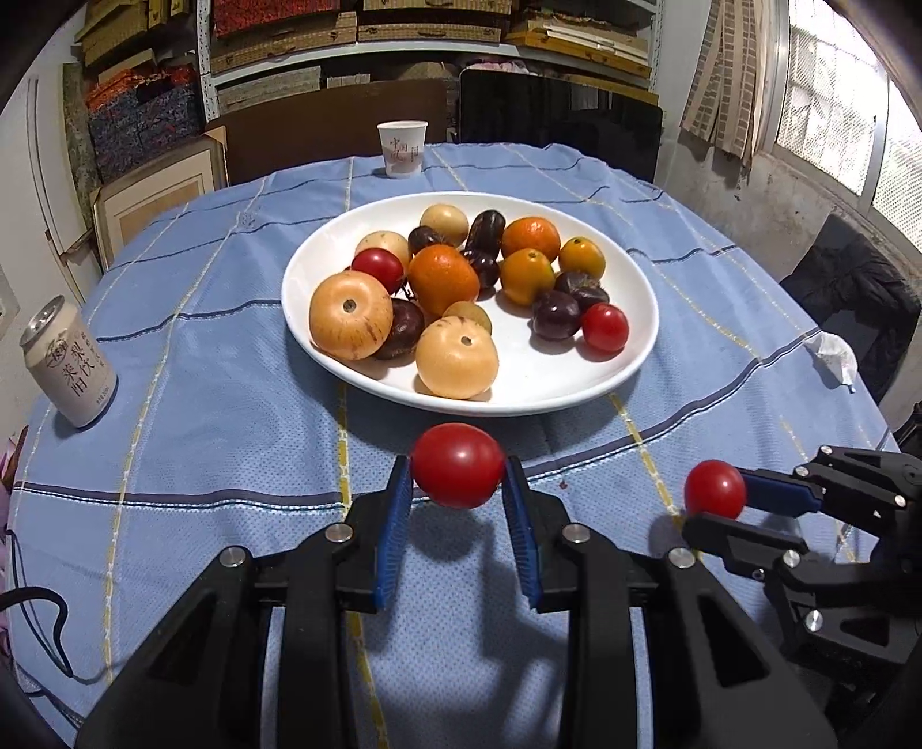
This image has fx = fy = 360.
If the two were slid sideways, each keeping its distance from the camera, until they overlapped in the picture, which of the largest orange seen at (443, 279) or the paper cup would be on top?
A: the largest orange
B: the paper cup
A
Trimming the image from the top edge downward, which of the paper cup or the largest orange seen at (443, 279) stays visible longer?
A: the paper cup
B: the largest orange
B
